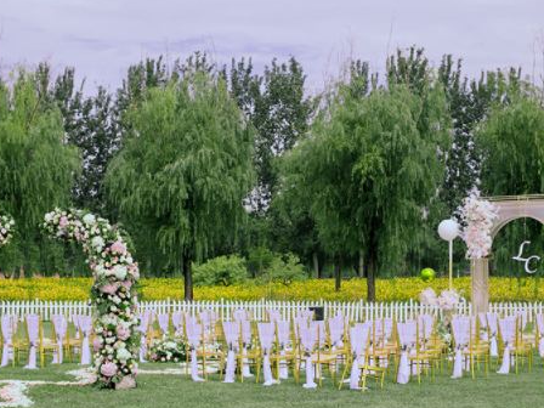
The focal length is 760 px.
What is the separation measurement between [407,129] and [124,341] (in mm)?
13475

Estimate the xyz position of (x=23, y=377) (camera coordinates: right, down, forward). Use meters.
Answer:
(-3.85, 2.68, 11.78)

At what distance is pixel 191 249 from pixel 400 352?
12.9 metres

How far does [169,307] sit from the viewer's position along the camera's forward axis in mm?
20972

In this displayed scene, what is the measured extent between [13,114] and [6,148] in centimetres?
154

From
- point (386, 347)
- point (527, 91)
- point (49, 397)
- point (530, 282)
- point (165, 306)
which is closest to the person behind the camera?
point (49, 397)

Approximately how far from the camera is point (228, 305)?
68.8ft

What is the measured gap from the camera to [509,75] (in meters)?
26.3

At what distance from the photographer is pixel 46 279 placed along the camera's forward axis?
32.3 m

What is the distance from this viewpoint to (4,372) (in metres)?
12.4

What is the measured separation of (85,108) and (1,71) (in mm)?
18748

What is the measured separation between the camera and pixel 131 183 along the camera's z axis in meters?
23.1

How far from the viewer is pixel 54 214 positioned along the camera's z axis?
36.2 ft

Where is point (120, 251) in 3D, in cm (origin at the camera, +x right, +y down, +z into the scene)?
(-211, 67, 1056)

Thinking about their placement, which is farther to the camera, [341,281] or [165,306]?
[341,281]

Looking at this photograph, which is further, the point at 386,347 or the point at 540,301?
the point at 540,301

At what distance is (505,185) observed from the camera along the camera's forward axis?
80.2ft

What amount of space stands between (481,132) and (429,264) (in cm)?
2042

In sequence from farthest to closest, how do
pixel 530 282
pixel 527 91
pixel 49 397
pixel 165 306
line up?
1. pixel 530 282
2. pixel 527 91
3. pixel 165 306
4. pixel 49 397

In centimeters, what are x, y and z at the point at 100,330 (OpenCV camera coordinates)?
(-237, 175, 1048)

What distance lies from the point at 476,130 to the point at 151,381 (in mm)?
17302

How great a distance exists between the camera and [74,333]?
1647 centimetres

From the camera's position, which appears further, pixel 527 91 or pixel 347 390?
pixel 527 91
